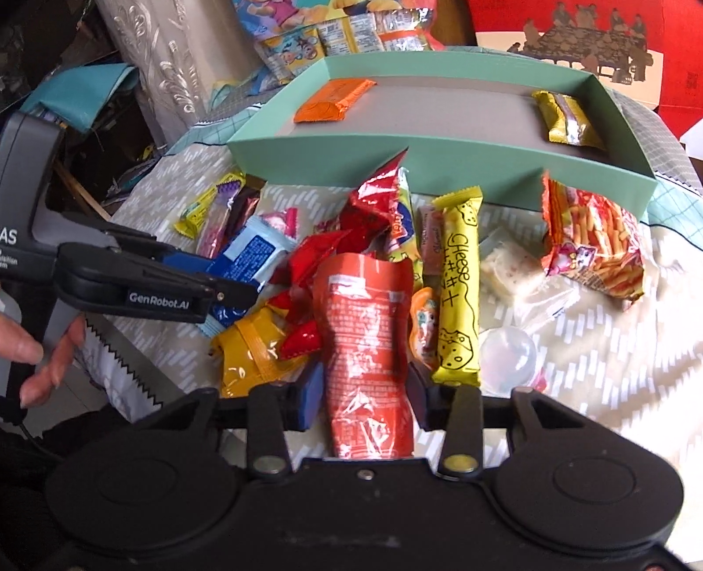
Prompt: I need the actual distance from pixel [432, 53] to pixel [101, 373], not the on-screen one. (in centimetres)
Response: 51.0

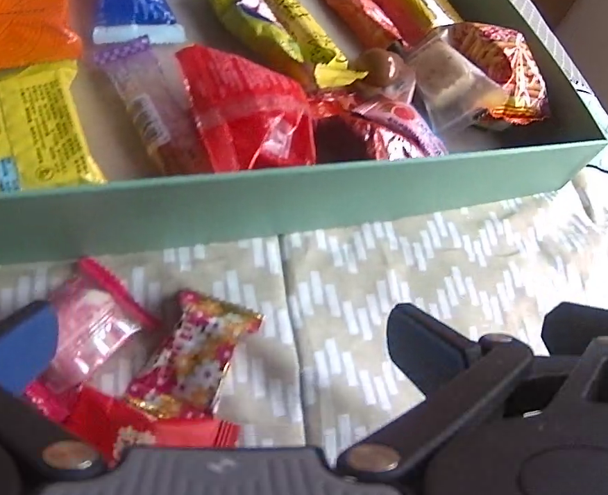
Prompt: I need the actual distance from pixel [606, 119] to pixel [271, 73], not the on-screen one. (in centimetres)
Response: 33.9

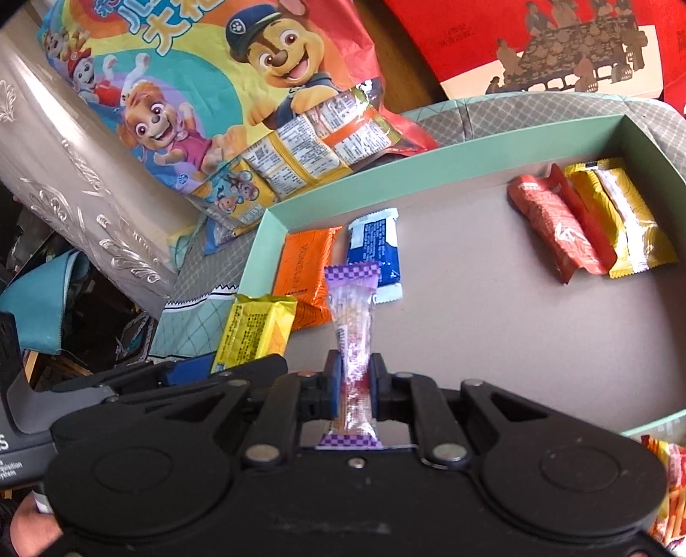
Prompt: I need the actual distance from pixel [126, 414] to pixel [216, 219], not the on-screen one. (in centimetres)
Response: 37.4

